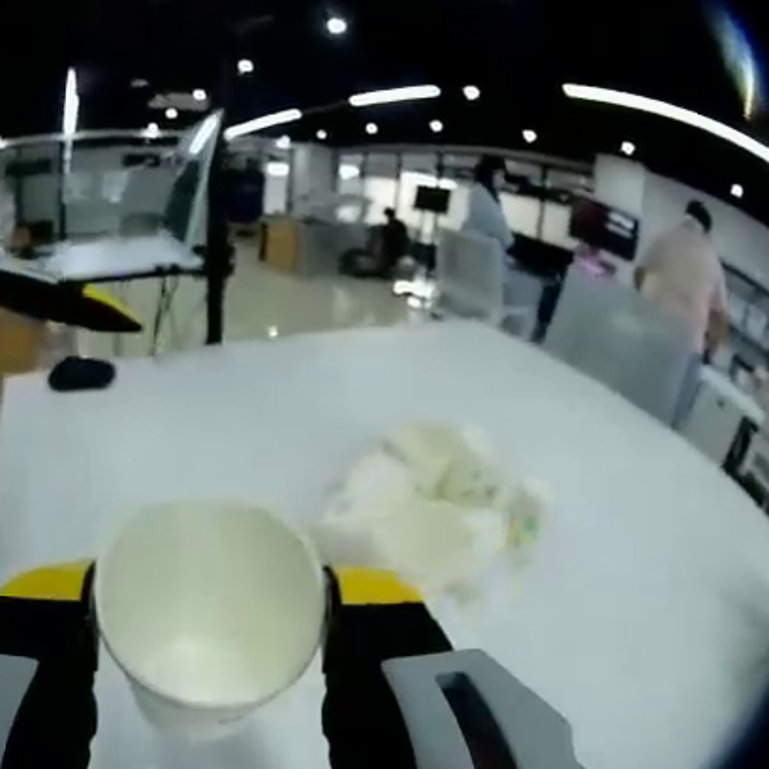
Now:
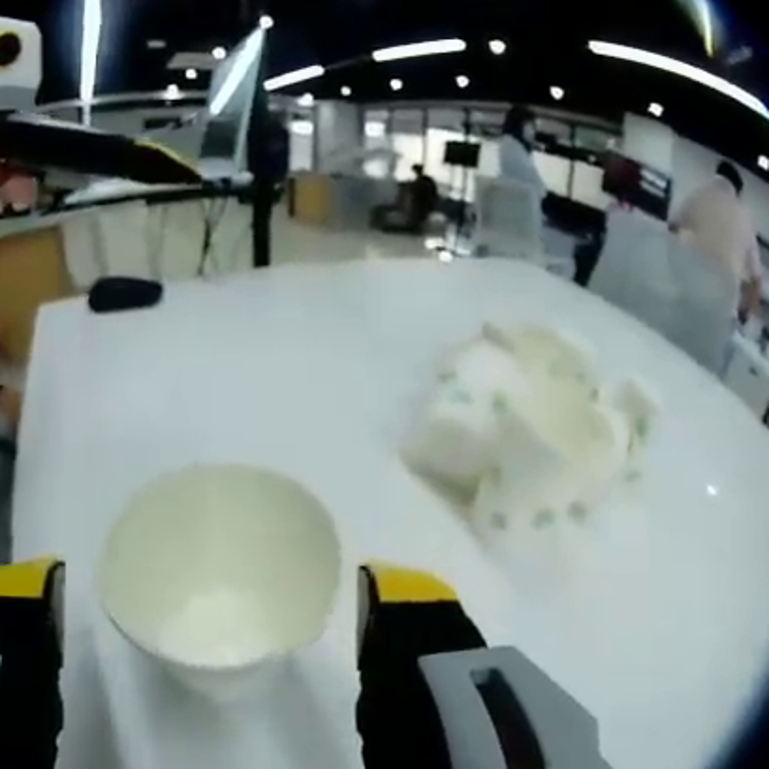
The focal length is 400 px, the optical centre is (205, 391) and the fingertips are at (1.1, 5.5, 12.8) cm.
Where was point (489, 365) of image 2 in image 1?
[377, 479]
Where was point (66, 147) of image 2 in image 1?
[26, 291]
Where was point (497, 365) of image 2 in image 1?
[384, 478]
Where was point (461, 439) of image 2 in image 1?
[340, 546]
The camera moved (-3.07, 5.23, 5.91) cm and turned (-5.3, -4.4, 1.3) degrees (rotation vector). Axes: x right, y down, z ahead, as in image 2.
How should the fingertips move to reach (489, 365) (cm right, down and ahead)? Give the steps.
In image 1: (377, 479)
Lens distortion: too large to triangulate
Depth ≈ 21.6 cm
Right of the camera ≈ 18.8 cm
Down from the camera ≈ -1.7 cm
From the fingertips = (right, down, depth) - fingertips = (18.8, -1.7, 21.6) - (1.1, 5.5, 12.8) = (17.7, -7.2, 8.8) cm
Between the fingers? no
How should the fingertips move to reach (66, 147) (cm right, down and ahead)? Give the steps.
In image 1: (26, 291)
Lens distortion: too large to triangulate
Depth ≈ 19.3 cm
Right of the camera ≈ -8.2 cm
Down from the camera ≈ -14.4 cm
From the fingertips = (right, down, depth) - fingertips = (-8.2, -14.4, 19.3) - (1.1, 5.5, 12.8) = (-9.3, -19.9, 6.5) cm
Between the fingers? no
